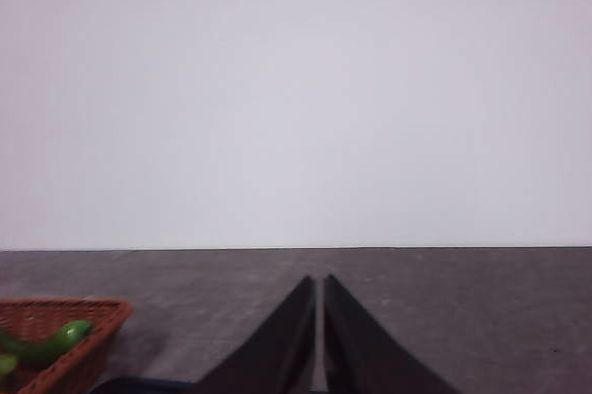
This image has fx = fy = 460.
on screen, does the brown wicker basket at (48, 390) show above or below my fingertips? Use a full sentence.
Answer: The brown wicker basket at (48, 390) appears below the fingertips in the picture.
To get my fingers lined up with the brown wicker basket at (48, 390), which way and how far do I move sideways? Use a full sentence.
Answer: The lateral shift required before the jaws line up with the brown wicker basket is 0.212 metres left.
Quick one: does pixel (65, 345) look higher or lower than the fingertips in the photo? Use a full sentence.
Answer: Pixel (65, 345) is lower in the photo.
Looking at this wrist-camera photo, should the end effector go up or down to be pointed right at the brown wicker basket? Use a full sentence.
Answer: Seen from the hand camera, aiming at the brown wicker basket calls for a shift down.
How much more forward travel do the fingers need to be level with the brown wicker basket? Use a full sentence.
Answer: The along-axis distance from the fingertips to the brown wicker basket works out to 0.178 metres.
